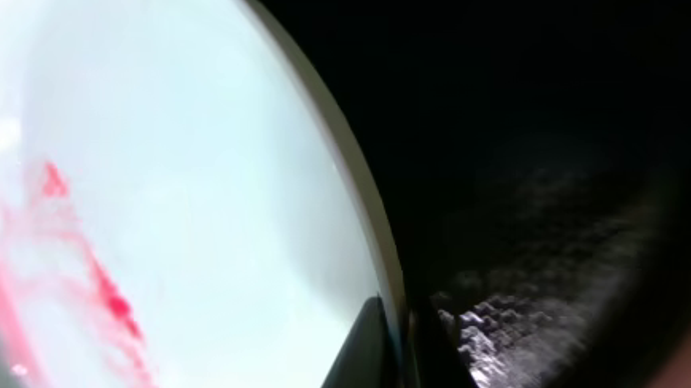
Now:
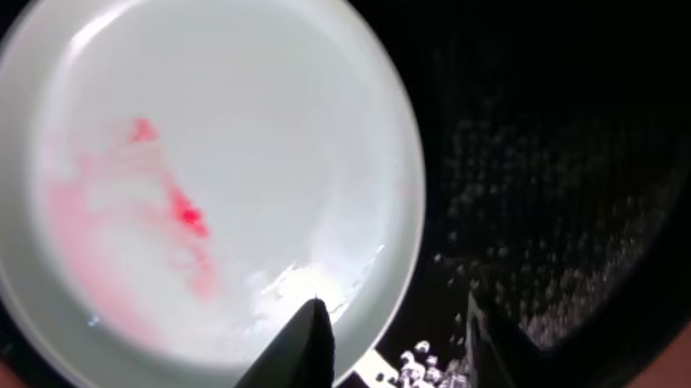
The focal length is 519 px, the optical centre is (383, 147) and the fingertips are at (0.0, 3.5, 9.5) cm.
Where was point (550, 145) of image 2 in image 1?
[519, 160]
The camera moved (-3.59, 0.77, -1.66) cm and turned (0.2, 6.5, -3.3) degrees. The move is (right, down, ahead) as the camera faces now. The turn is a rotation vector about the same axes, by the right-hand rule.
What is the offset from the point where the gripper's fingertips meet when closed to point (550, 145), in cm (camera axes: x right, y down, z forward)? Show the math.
Match in image 1: (519, 160)
Lens distortion: small
Corrected for the turn = (519, 160) rotated by (-0.2, -6.5, 3.3) degrees = (457, 167)
Shift in x = 457 - 550 = -93 px
Pixels from centre = 457 - 383 = 74 px
Depth = (focal length * move right - pixels from centre * move ahead) / shift = (519 * (-3.59) - 74 * (-1.66)) / (-93) = (-1863.21 - (-122.84)) / (-93) = -1740.37 / (-93) = 18.7 cm
Right of the camera = (x - centre x) * depth / focal length = (550 - 383) * 18.7 / 519 = 6.0 cm
Down from the camera = (y - centre y) * depth / focal length = (145 - 147) * 18.7 / 519 = -0.1 cm
From the fingertips = (right, down, depth) - fingertips = (6.0, -0.1, 18.7) - (0.0, 3.5, 9.5) = (6.0, -3.6, 9.2) cm
If I closed now, would that point be between the fingertips? no
